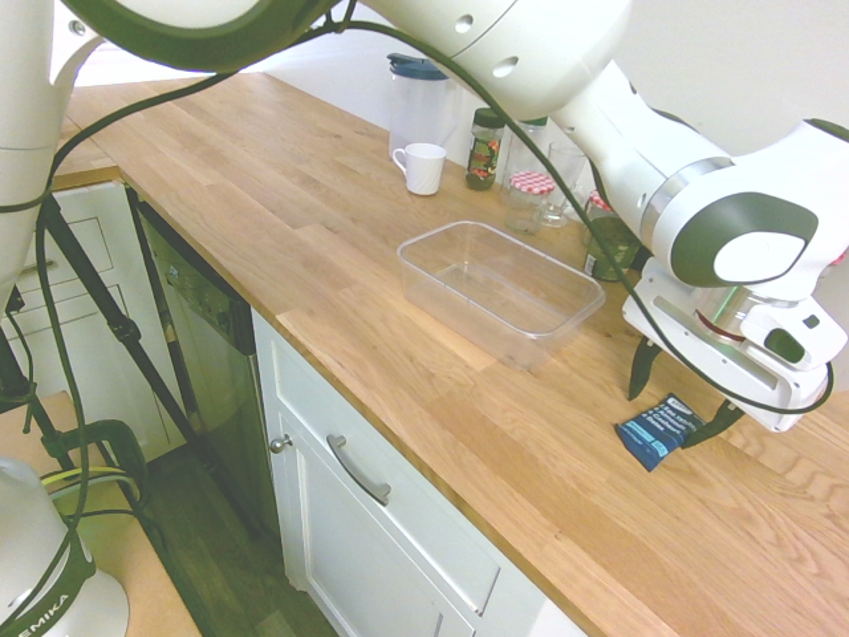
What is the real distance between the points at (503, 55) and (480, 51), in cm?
1.2
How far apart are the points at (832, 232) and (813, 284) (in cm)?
5.7
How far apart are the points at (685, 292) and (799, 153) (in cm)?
17.6
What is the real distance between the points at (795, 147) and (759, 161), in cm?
2.7
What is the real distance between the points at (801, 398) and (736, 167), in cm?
22.0
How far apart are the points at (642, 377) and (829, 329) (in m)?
0.194
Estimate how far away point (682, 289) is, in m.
0.527
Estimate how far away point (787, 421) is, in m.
0.473
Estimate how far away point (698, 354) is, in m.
0.532
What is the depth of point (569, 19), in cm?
24.5
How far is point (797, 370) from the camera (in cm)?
44.8
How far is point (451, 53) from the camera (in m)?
0.272
